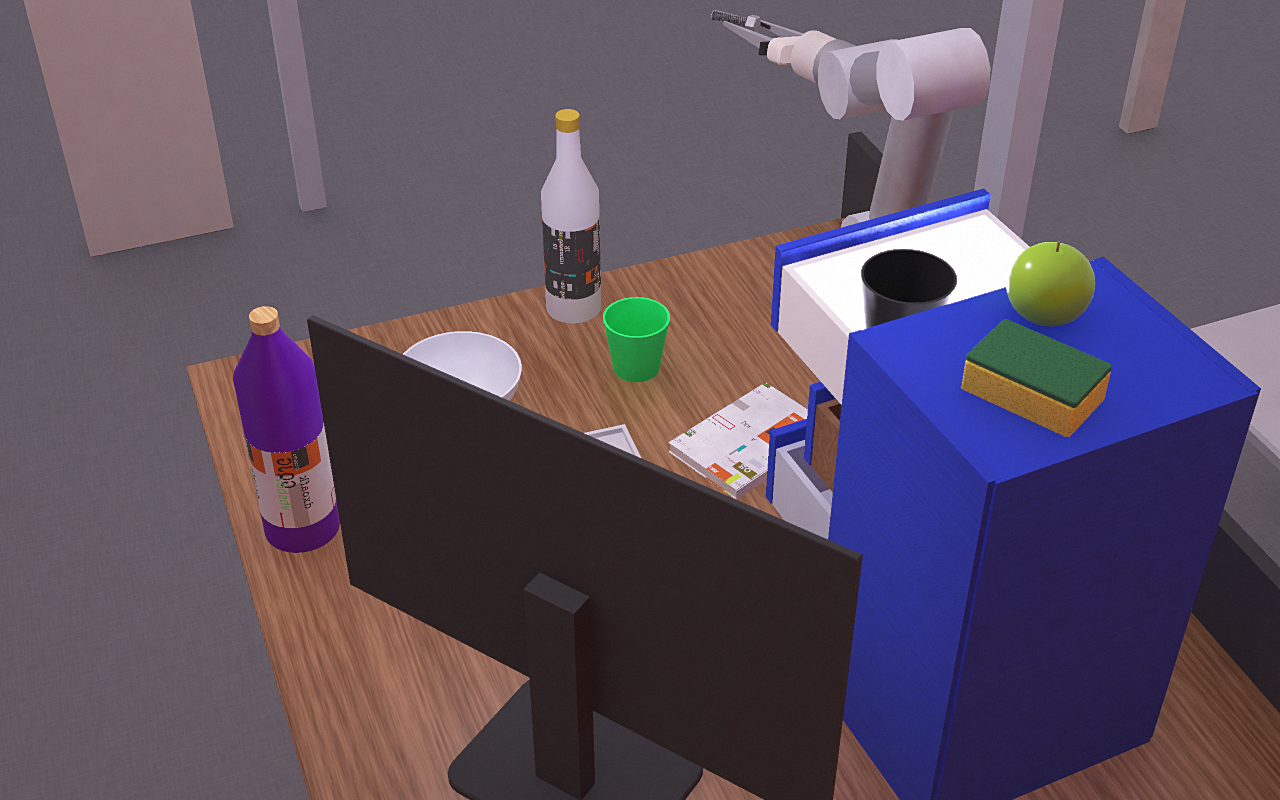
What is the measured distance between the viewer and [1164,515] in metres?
1.445

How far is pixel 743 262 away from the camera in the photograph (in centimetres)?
235.0

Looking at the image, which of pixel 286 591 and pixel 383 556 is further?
pixel 286 591

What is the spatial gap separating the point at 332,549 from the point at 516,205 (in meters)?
2.043

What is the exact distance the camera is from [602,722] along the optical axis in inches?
66.90

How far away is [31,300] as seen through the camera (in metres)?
3.563

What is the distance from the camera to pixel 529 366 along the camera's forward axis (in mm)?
2167

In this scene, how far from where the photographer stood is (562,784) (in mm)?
1626

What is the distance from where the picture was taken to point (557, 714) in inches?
61.37

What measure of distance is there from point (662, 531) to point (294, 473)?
0.617 meters

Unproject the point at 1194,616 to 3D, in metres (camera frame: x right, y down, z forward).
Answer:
(0.616, 0.240, 1.825)

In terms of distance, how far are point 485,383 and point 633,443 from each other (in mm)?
227

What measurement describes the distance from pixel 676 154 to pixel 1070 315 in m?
2.658

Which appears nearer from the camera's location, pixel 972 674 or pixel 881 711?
pixel 972 674

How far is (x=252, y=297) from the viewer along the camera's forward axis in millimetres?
3571

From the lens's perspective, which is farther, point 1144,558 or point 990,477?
point 1144,558

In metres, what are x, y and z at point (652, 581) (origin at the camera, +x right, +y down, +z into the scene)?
(0.011, 0.155, 1.405)

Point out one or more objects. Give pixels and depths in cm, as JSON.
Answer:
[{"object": "monitor", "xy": [588, 591], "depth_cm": 146.6}, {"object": "bottle", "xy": [285, 438], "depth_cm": 179.2}]
